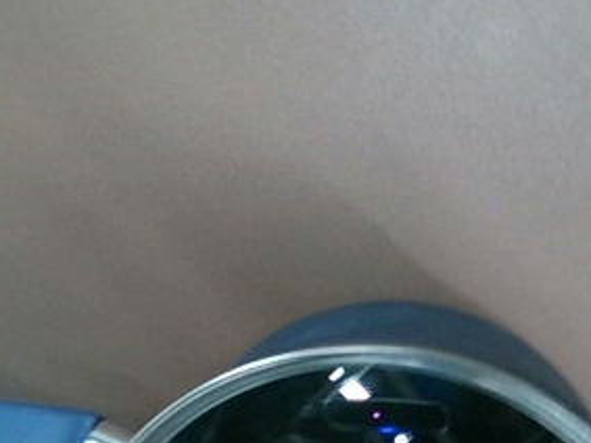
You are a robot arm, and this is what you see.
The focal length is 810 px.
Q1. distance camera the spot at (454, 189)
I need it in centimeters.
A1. 27.9cm

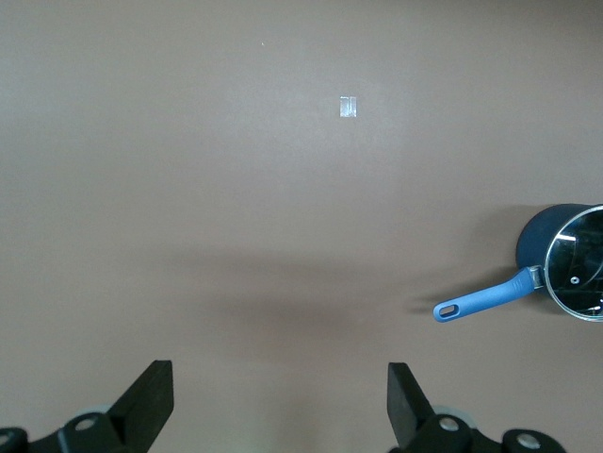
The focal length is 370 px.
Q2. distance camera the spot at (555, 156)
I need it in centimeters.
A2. 57.9cm

